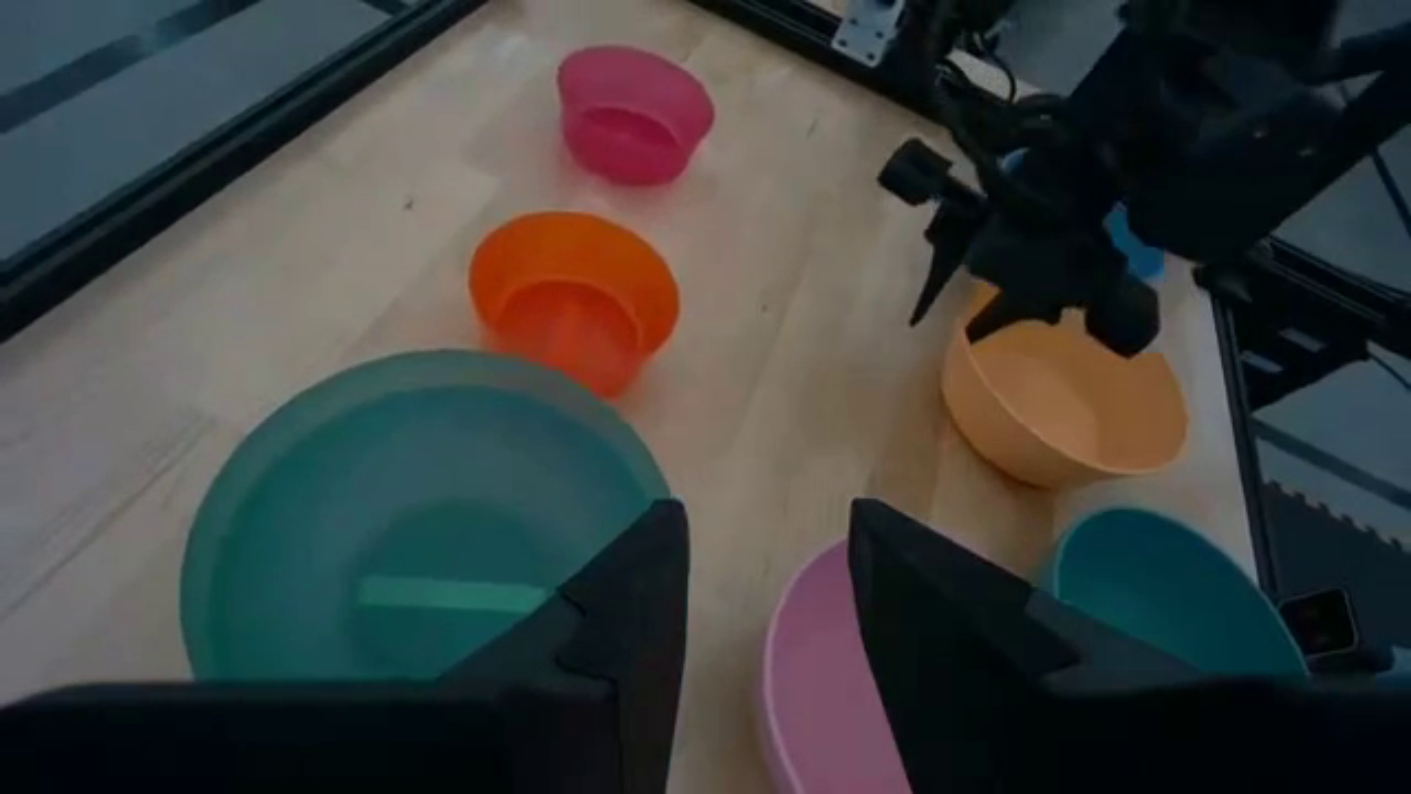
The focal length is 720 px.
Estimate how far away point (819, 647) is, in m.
0.355
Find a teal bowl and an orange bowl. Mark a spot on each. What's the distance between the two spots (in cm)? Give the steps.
Teal bowl: pixel (1134, 570), depth ≈ 42.4 cm
Orange bowl: pixel (576, 298), depth ≈ 45.2 cm
Difference across the image ≈ 37.7 cm
Depth difference = 45.2 - 42.4 = 2.8 cm
Straight-line distance = sqrt(difference across the image^2 + depth difference^2) = sqrt(37.7^2 + 2.8^2) = 37.8 cm
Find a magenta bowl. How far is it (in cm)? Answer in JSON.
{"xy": [825, 731], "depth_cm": 34.8}
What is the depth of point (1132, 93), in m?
0.347
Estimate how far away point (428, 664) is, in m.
0.307
